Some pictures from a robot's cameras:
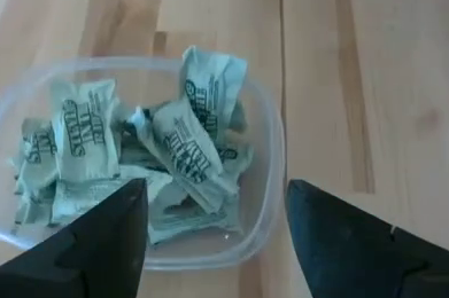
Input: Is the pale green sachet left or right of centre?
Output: left
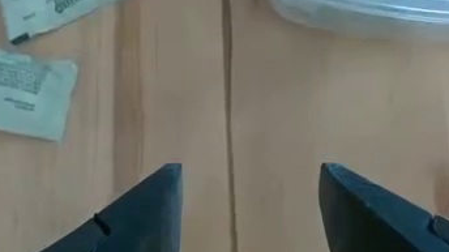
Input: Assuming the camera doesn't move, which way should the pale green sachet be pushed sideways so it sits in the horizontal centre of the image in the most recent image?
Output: right
